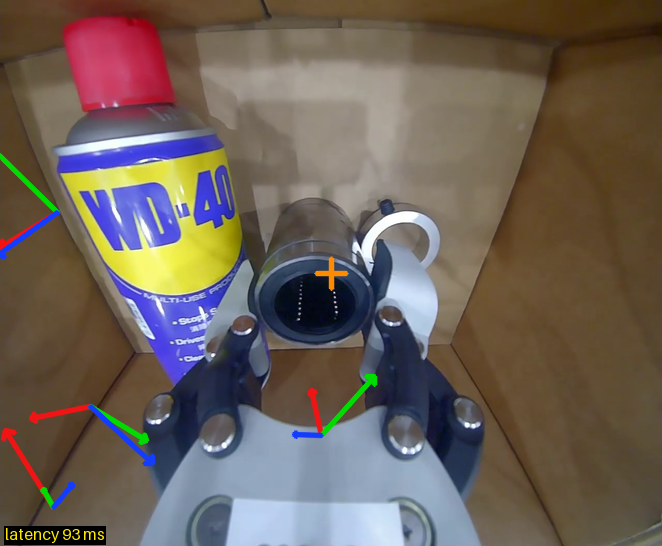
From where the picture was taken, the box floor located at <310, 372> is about 0.18 metres away.
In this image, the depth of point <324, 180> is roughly 0.14 metres.
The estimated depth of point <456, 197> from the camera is 0.15 metres.
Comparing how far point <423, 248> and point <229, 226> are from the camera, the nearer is point <229, 226>.
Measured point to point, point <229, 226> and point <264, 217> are 0.05 metres apart.
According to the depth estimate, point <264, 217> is 0.16 metres from the camera.
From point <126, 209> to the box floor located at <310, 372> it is 0.15 metres.
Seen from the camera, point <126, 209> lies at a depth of 0.08 metres.
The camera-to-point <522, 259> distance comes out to 0.14 metres.
